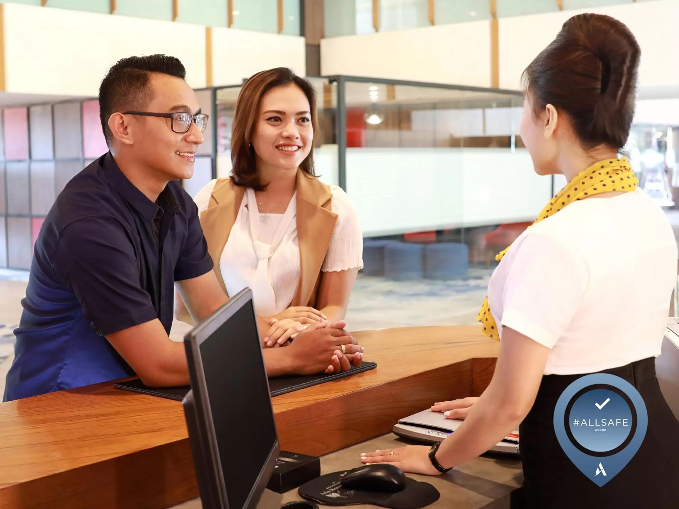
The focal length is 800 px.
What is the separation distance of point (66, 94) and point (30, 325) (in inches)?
383

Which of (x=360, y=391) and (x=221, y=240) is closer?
(x=360, y=391)

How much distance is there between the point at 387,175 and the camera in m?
9.12

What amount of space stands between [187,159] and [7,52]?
358 inches

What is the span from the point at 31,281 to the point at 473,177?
8931mm

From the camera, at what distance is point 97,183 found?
2.10 m

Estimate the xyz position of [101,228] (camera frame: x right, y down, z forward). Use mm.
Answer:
(-586, -64, 1966)

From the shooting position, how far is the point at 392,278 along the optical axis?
32.2 ft

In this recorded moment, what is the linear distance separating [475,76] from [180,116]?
36.2ft

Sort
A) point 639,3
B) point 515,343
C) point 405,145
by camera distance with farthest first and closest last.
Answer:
point 639,3
point 405,145
point 515,343

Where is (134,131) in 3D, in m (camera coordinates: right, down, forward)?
(-0.57, -0.34, 2.22)

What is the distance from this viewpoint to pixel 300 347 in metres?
2.15

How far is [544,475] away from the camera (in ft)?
5.29

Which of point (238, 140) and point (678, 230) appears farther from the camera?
point (678, 230)

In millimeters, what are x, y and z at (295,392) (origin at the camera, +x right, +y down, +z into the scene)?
(-112, 349, 2014)

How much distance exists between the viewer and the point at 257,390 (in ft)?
4.89

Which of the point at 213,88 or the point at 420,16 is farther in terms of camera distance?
the point at 420,16

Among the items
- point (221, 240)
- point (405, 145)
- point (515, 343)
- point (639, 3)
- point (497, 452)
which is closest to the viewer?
point (515, 343)

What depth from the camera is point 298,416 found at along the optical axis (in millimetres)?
1884

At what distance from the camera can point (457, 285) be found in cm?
1094

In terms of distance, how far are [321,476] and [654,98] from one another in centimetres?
1315

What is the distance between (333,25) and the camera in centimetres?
1420

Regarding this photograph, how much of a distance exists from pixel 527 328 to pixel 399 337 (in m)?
1.35
